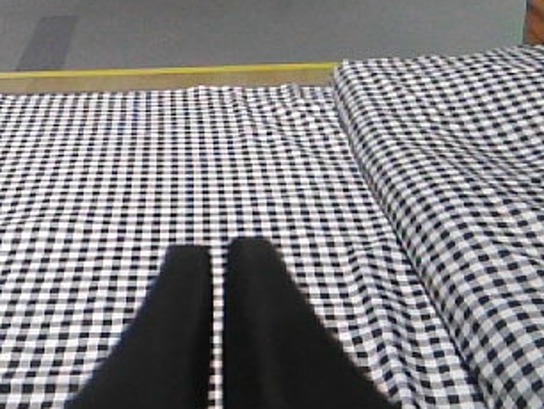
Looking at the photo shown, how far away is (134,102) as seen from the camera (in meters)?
1.433

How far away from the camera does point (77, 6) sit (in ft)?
11.784

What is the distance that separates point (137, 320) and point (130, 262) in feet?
2.975

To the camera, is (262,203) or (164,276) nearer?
(164,276)

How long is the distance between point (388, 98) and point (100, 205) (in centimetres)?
43.9

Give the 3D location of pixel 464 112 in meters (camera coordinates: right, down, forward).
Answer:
(0.260, -0.124, 1.207)

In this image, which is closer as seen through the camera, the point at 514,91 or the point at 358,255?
the point at 358,255

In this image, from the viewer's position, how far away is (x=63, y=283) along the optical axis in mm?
951

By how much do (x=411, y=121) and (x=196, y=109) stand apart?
0.366m

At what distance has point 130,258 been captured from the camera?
99.6 cm

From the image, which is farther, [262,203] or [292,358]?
[262,203]

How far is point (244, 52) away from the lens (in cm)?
308.0

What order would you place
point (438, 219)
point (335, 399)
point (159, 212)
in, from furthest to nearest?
point (159, 212)
point (438, 219)
point (335, 399)

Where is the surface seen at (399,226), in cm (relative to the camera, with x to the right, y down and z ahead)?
(14.4, 2.4, 102.9)

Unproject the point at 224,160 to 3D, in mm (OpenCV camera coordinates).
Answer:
(-65, -59, 1225)

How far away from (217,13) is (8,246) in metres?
2.587

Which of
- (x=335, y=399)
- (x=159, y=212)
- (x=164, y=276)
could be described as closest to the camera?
(x=335, y=399)

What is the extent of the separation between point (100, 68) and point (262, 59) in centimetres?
55.5

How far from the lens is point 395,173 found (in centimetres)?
108.5

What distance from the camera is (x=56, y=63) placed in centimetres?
297.0

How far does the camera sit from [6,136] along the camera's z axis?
1312mm

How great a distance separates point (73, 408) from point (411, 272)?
90.3cm

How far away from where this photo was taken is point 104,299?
0.927 m
